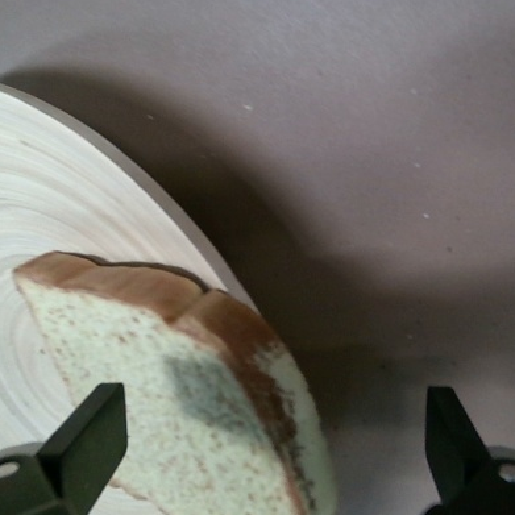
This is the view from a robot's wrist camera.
Relative to the gripper, is the bread at (227, 449) on the right or the left in this photo?
A. left
B. right
A
Straight-line check: does the plate at (1, 182) lie within 60 mm of the fingertips?
A. No
B. Yes
A
Direction in the image for moving the plate at (1, 182) to the bread at (227, 449)? Choose up or down.
A. down
B. up
A
